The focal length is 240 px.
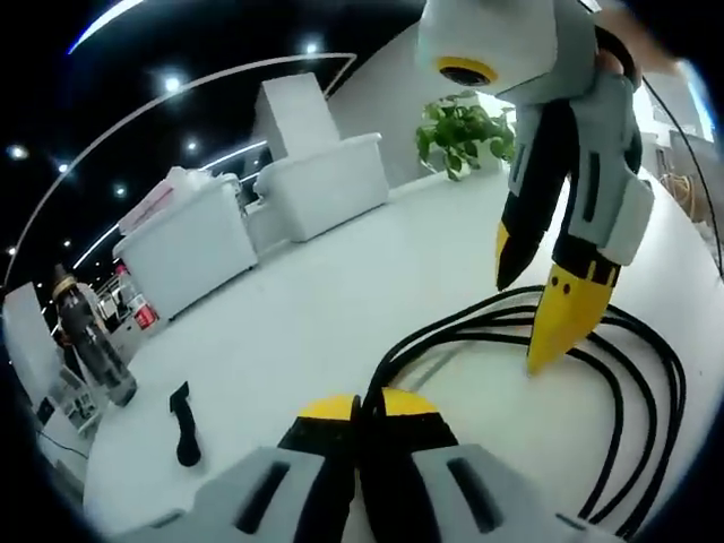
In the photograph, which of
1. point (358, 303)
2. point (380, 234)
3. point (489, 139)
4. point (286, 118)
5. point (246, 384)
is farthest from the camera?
point (286, 118)

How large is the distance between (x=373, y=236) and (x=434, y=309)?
281 millimetres

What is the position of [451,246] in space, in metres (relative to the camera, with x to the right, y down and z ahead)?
(0.099, -0.037, 0.275)

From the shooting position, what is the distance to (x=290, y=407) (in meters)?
0.134

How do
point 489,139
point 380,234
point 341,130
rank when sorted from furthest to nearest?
point 341,130, point 489,139, point 380,234

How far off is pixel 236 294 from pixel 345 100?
407.1 centimetres

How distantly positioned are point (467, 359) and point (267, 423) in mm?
133

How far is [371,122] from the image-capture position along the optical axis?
3.069 metres

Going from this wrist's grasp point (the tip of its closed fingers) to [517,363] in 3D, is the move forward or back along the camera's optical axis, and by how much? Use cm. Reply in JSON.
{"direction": "back", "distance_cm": 2.0}

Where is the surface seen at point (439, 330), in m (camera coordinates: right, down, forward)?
(0.045, 0.035, 0.147)

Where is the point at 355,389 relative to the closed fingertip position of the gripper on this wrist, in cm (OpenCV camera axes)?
(-0.6, 1.8, 0.9)

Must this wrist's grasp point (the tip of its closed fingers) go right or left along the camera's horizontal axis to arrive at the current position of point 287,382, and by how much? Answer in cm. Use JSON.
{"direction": "left", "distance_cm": 5.8}

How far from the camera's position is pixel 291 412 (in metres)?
0.130

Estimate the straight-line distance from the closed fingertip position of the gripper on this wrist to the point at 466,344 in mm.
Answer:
63

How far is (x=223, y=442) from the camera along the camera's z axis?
0.112m

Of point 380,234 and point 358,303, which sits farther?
point 380,234

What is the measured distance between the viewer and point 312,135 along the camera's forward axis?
8.195 feet

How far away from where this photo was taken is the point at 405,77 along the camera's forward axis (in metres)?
2.163

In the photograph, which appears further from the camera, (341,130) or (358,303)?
(341,130)

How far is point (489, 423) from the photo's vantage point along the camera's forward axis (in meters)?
0.083

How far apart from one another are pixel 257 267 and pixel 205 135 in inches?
159.45

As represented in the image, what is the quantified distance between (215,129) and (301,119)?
74.30 inches

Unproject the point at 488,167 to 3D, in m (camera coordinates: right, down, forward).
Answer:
(0.411, -0.377, 0.695)

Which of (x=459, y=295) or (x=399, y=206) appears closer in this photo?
(x=459, y=295)

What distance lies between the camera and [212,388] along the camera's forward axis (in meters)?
0.174

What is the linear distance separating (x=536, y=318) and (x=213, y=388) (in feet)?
0.844

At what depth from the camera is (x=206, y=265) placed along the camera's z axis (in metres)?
0.534
